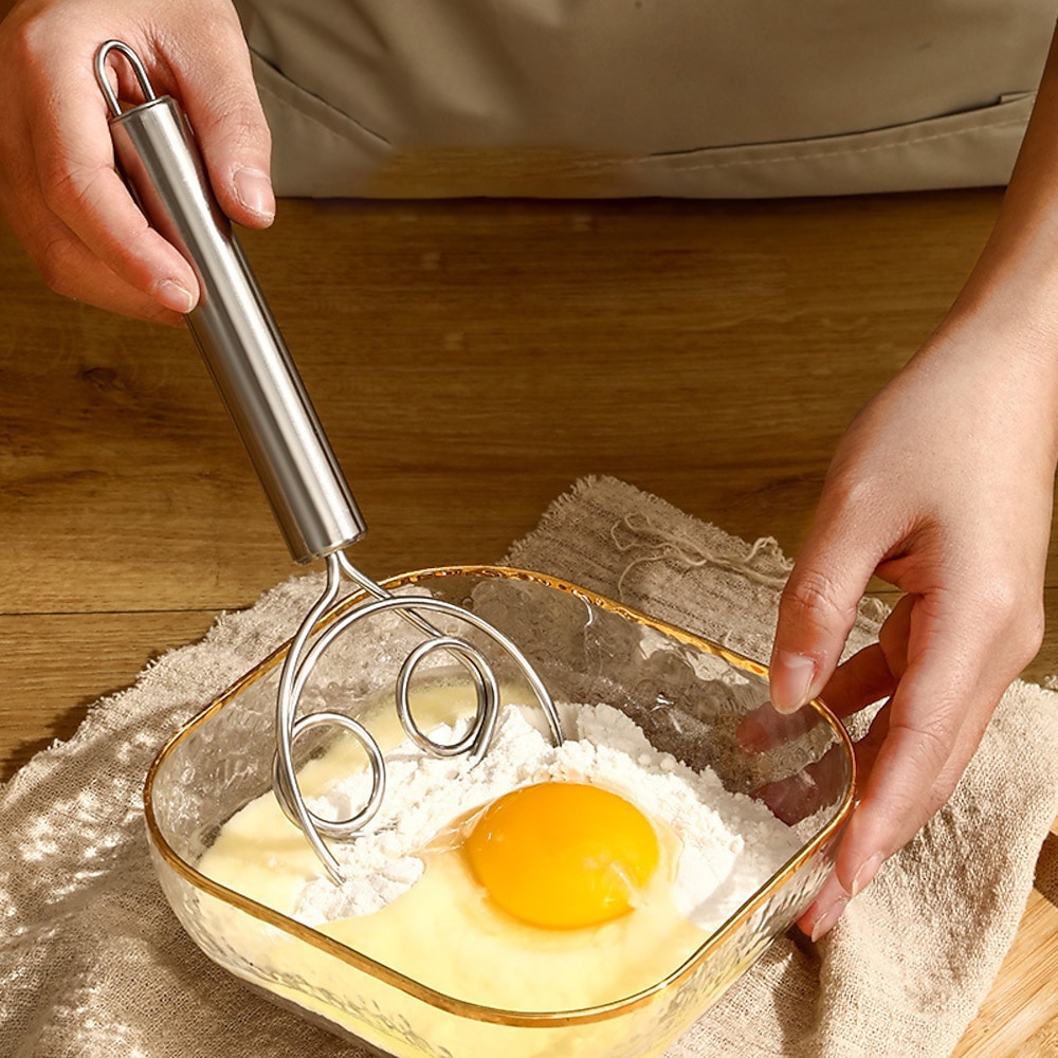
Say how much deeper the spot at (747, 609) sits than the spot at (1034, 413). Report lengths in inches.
The spot at (747, 609) is 3.7 in farther back.
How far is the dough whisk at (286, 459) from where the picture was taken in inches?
21.6 in, roughly.
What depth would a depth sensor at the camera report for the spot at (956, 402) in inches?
23.4 in or so.
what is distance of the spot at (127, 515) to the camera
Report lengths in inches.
Approximately 28.9 in.
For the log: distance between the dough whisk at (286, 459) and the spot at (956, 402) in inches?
Around 7.3 in.
